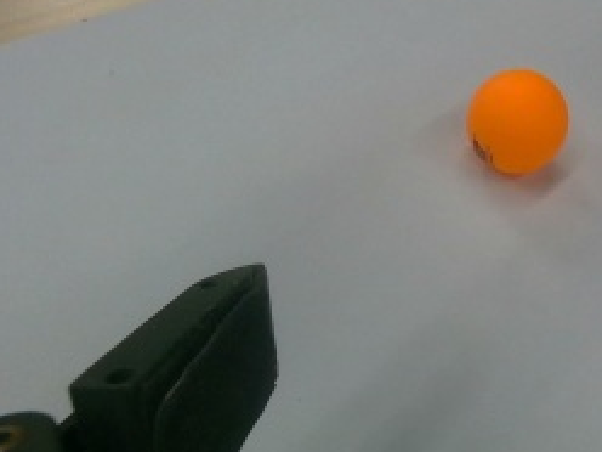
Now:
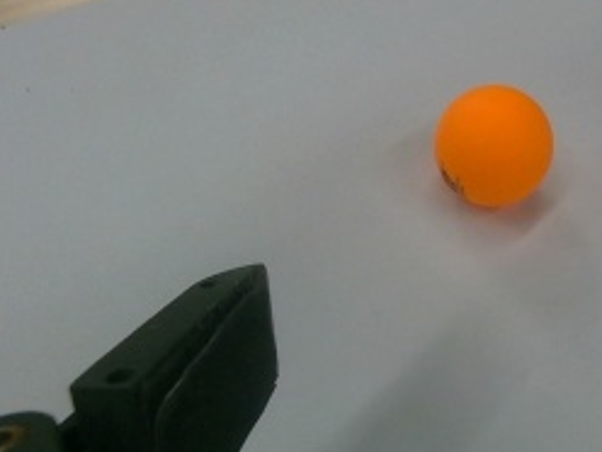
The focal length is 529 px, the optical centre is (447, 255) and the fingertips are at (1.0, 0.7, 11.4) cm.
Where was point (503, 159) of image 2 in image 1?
[527, 130]
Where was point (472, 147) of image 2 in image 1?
[500, 120]
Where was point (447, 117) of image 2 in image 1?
[479, 95]
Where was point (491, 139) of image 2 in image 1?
[517, 113]
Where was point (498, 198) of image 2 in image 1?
[521, 165]
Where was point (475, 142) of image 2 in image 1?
[504, 115]
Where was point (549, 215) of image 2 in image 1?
[564, 182]
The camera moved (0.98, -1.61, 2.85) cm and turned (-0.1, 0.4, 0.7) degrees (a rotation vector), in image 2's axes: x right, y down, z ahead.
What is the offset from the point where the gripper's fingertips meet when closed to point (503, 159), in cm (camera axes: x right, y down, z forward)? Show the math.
In image 1: (527, 130)
Lens distortion: small
Without the rotation = (527, 130) rotated by (0.1, -0.4, -0.7) degrees = (522, 128)
Shift in y = 128 − 159 = -31 px
Pixels from centre = 128 − 255 = -127 px
Depth = (focal length × move down − pixels from centre × move ahead) / shift = (529 × (-1.61) − (-127) × 2.85) / (-31) = (-851.69 − (-361.95)) / (-31) = -489.74 / (-31) = 15.8 cm
Right of the camera = (x − centre x) × depth / focal length = (503 − 447) × 15.8 / 529 = 1.7 cm
Down from the camera = (y − centre y) × depth / focal length = (159 − 255) × 15.8 / 529 = -2.9 cm
From the fingertips = (right, down, depth) − fingertips = (1.7, -2.9, 15.8) − (1.0, 0.7, 11.4) = (0.7, -3.6, 4.4) cm
Would closing now pinch that exact spot? no
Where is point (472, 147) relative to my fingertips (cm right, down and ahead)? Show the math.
In image 1: (500, 120)
Lens distortion: small
Without the rotation = (500, 120) rotated by (0.1, -0.4, -0.7) degrees = (495, 118)
Shift in y = 118 − 147 = -29 px
Pixels from centre = 118 − 255 = -137 px
Depth = (focal length × move down − pixels from centre × move ahead) / shift = (529 × (-1.61) − (-137) × 2.85) / (-29) = (-851.69 − (-390.45)) / (-29) = -461.24 / (-29) = 15.9 cm
Right of the camera = (x − centre x) × depth / focal length = (472 − 447) × 15.9 / 529 = 0.8 cm
Down from the camera = (y − centre y) × depth / focal length = (147 − 255) × 15.9 / 529 = -3.2 cm
From the fingertips = (right, down, depth) − fingertips = (0.8, -3.2, 15.9) − (1.0, 0.7, 11.4) = (-0.2, -3.9, 4.5) cm
Would closing now pinch that exact spot? no
